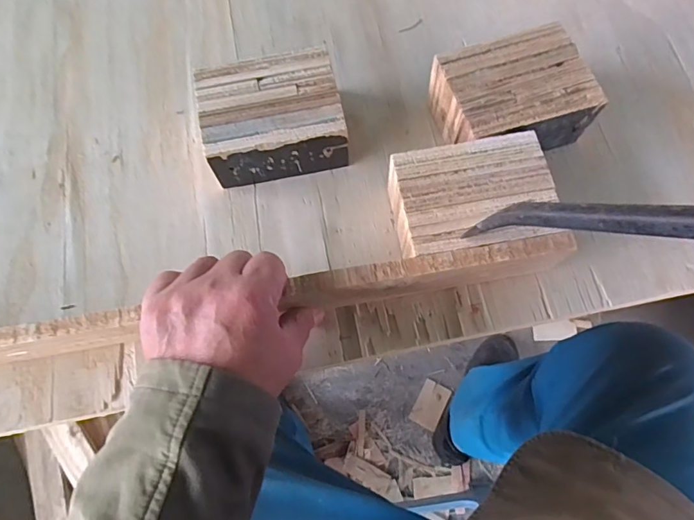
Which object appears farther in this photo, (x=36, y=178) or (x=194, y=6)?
(x=194, y=6)

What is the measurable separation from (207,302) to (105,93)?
31.1cm

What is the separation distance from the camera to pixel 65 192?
46.0 centimetres

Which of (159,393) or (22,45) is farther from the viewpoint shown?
(22,45)

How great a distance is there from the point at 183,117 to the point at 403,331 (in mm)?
303

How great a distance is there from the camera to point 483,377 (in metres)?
0.87

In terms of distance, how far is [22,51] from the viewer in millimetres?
517

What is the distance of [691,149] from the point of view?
0.45 m

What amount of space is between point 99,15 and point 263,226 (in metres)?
0.33

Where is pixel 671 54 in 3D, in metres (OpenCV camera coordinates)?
(0.328, -0.208, 0.479)

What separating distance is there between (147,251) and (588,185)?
411 millimetres

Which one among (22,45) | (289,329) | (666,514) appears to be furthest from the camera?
(22,45)

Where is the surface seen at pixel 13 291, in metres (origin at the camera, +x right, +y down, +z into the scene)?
(-0.298, 0.028, 0.430)

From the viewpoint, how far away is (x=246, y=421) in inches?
11.80

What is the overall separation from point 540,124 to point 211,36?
13.74 inches

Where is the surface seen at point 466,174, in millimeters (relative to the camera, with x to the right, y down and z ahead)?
(95, -68, 376)

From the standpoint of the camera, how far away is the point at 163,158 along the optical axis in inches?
18.28

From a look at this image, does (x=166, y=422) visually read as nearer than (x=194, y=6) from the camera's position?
Yes

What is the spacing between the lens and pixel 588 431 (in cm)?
46.4

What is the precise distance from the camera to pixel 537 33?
41.9cm

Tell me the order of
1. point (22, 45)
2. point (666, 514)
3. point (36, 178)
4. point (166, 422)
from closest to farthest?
point (166, 422) → point (666, 514) → point (36, 178) → point (22, 45)

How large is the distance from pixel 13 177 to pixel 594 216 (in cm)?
50.9

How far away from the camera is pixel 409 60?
48.9 centimetres
